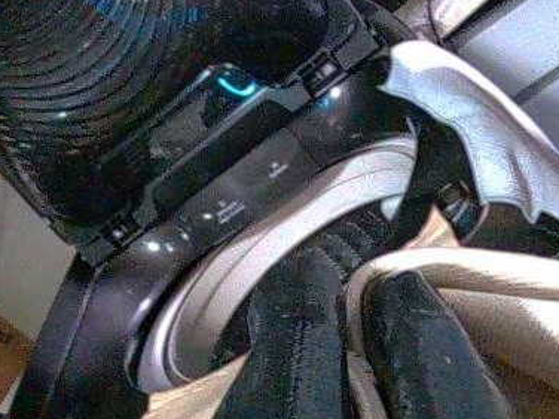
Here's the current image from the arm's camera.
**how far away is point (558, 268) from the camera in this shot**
Point (558, 268) sits about 0.10 m away.

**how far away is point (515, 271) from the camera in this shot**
Point (515, 271) sits about 0.10 m away.

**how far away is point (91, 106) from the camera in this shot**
Point (91, 106) sits about 0.71 m away.

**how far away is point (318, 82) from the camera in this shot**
Point (318, 82) sits about 0.69 m away.

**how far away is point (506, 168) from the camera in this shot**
Point (506, 168) sits about 0.39 m away.

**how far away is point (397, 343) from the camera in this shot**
Point (397, 343) sits about 0.07 m away.

